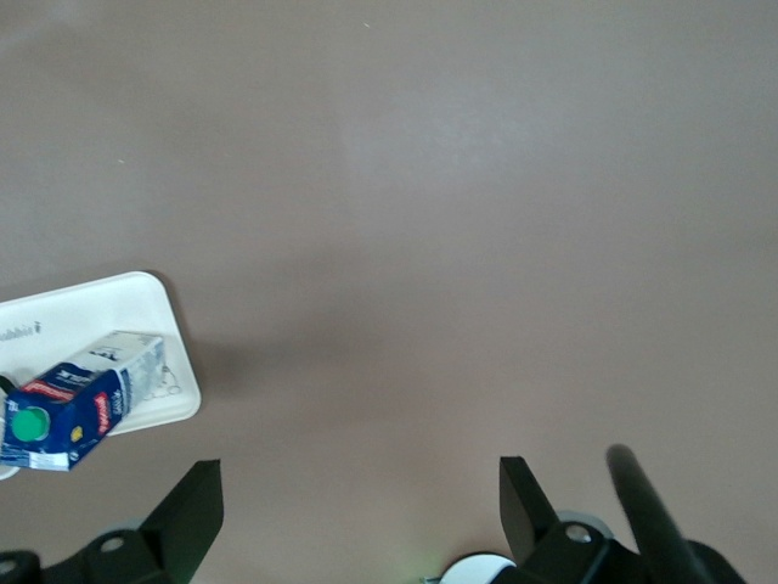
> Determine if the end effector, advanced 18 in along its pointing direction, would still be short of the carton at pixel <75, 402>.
No.
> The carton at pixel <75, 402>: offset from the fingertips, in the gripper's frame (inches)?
Left 12.2 in; down 3.4 in; forward 12.2 in.
